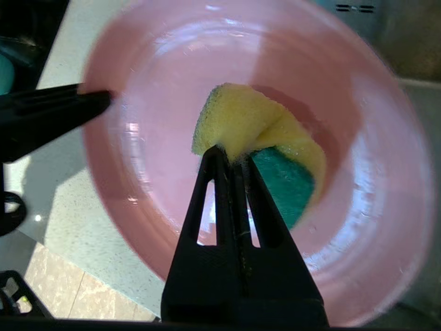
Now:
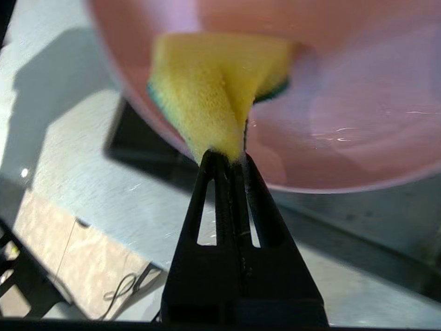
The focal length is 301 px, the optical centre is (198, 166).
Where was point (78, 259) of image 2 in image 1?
[88, 308]
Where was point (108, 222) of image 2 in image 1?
[117, 277]
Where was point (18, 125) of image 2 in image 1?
[37, 185]
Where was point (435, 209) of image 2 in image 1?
[432, 258]
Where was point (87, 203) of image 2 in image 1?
[98, 258]
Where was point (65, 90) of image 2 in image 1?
[80, 154]
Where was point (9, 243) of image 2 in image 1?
[24, 297]
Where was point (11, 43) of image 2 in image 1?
hidden
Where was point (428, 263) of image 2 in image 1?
[432, 314]
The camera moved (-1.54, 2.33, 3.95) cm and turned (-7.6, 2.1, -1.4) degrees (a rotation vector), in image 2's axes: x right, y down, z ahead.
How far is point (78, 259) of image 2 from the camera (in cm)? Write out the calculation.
In image 1: (88, 308)
Lens distortion: small
Without the rotation = (88, 308) rotated by (7.6, -2.1, 1.4) degrees = (78, 261)
Parallax in y = 261 - 259 = 2 px, too small to triangulate
Depth ≈ 152.8 cm
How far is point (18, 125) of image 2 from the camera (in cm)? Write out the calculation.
In image 1: (37, 185)
Lens distortion: small
Without the rotation = (37, 185) rotated by (7.6, -2.1, 1.4) degrees = (22, 141)
Parallax in y = 141 - 125 = 16 px
Pixels from centre = 141 - 166 = -25 px
Depth = (focal length · move down - pixels from centre · move ahead) / parallax = (301 · 2.33 - (-25) · 3.95) / 16 = (701.33 - (-98.75)) / 16 = 800.08 / 16 = 50.0 cm
